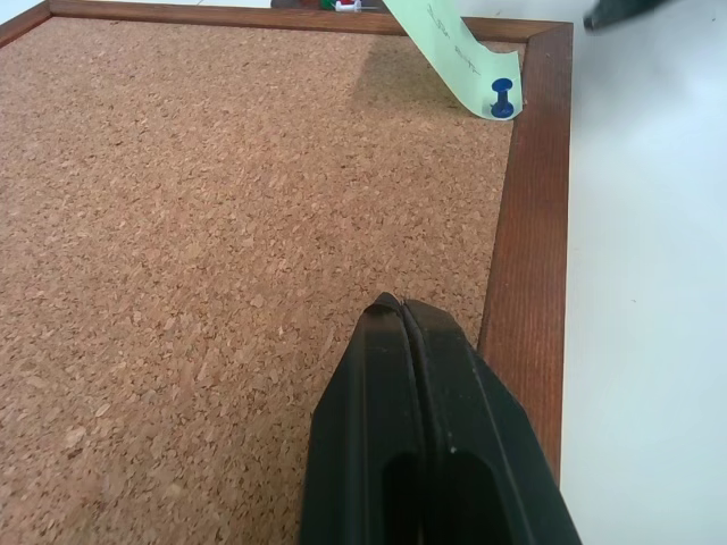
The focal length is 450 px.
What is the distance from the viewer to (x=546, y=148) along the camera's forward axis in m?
0.14

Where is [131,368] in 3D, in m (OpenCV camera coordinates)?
(-0.055, 0.022, 0.104)

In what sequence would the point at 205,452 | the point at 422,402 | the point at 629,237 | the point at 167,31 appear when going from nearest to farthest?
the point at 422,402 < the point at 205,452 < the point at 629,237 < the point at 167,31

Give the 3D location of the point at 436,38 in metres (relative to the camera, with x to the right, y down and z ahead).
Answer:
(0.026, -0.085, 0.158)

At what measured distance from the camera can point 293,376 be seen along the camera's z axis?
10.0cm

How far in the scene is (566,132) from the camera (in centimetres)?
14.9

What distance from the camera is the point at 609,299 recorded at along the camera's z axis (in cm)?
12.0

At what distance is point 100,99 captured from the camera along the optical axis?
0.19 m

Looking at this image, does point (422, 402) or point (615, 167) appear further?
point (615, 167)

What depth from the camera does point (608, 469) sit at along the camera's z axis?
9.4 cm

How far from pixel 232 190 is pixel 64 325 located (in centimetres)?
6.1

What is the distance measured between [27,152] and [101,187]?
4.5 cm

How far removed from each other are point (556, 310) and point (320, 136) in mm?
98

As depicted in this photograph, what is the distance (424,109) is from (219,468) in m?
0.14

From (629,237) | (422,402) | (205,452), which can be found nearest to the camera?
(422,402)

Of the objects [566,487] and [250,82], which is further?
[250,82]

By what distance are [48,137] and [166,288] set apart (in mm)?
103

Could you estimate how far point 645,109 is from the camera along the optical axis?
17.3cm

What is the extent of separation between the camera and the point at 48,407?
3.92 inches

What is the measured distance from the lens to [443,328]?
8.3cm

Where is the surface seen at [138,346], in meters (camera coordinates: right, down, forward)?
(-0.055, 0.017, 0.108)

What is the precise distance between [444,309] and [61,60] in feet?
0.74

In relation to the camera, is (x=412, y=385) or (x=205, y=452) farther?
(x=205, y=452)
